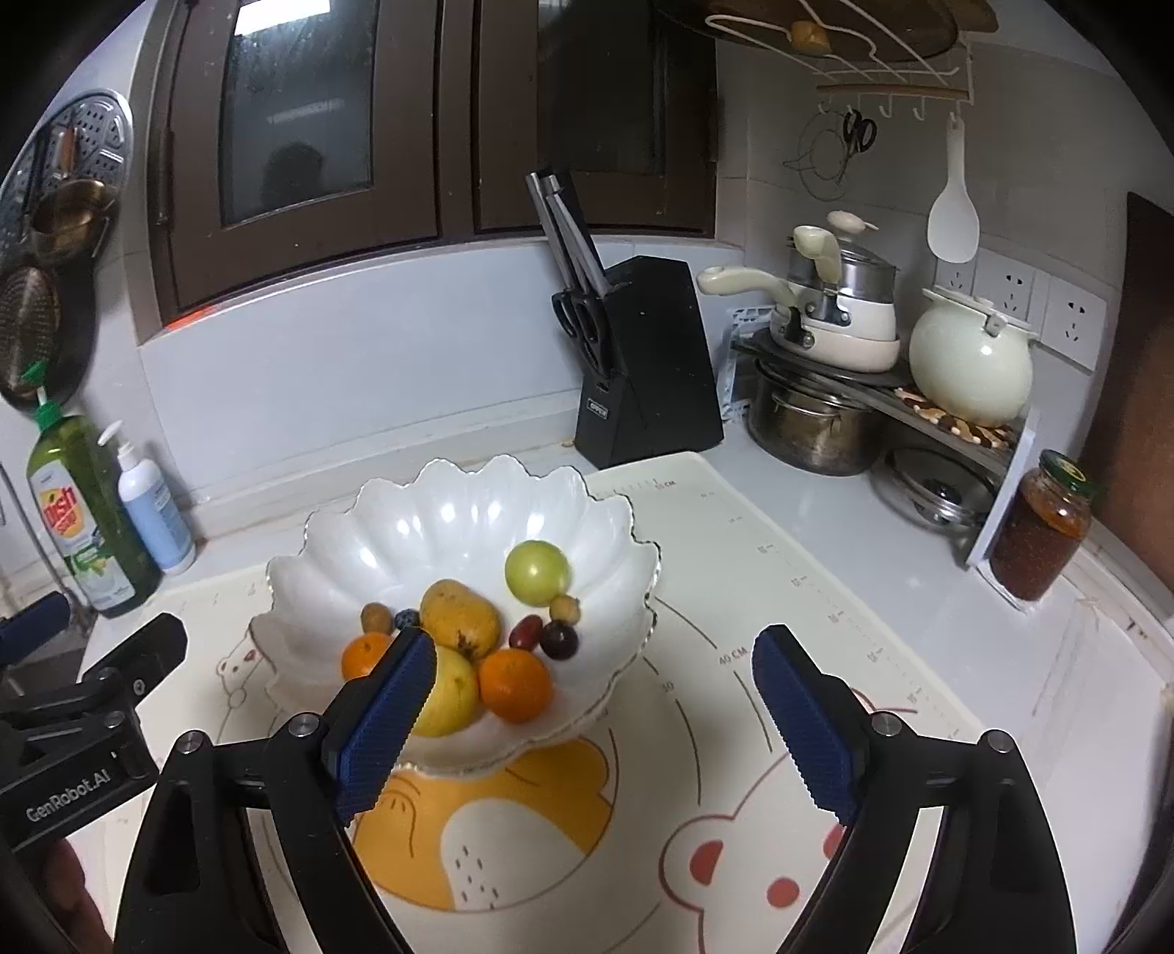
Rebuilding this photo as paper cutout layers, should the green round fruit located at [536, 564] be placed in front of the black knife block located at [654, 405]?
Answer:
yes
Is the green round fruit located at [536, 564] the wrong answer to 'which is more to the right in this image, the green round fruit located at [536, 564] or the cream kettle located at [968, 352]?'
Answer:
yes
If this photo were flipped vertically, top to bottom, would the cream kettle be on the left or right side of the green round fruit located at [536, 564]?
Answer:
right
